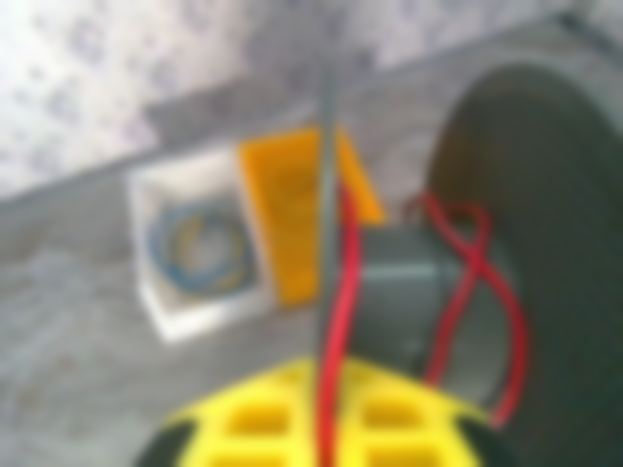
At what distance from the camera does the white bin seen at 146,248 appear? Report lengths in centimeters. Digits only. 37.3
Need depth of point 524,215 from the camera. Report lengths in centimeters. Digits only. 11.6
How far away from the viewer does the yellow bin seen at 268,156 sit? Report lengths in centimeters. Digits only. 44.1
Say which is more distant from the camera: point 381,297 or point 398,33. point 398,33
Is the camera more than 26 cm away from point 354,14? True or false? true
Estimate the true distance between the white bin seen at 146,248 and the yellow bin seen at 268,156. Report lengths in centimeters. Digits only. 16.6
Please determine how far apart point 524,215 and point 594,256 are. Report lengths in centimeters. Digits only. 2.8
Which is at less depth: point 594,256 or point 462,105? point 594,256
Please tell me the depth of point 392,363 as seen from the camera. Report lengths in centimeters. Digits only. 12.5
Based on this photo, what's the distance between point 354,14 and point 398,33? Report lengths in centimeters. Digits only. 9.3
